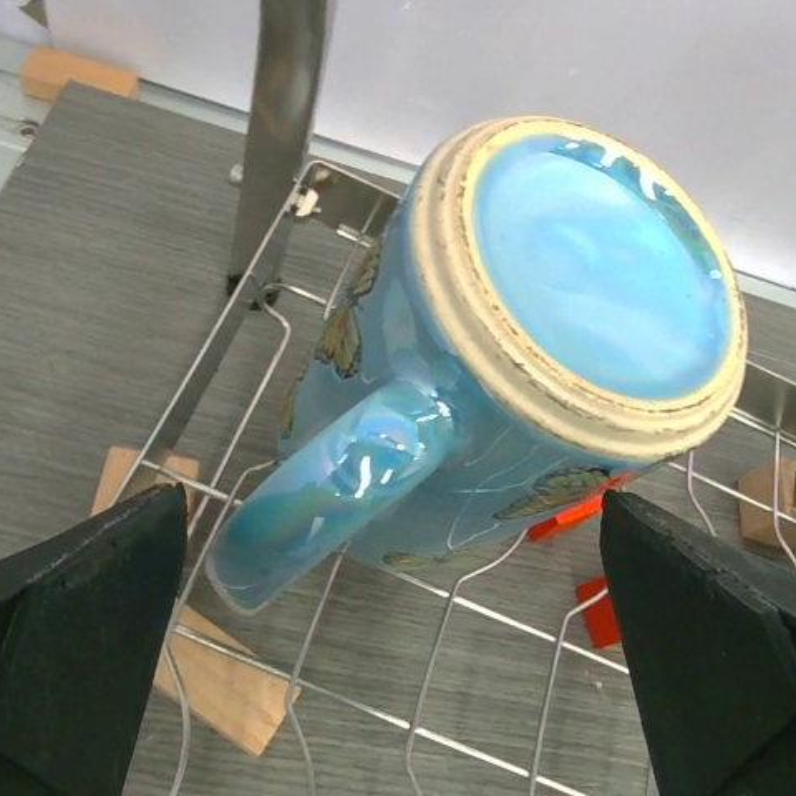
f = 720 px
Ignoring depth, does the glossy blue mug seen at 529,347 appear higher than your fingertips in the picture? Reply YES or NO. YES.
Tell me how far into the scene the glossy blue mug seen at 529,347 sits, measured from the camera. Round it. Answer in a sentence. The glossy blue mug seen at 529,347 sits 5 inches from the camera.
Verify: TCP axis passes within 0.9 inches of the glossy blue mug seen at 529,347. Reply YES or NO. NO
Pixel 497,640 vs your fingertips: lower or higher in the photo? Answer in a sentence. Pixel 497,640 is lower in the photo.
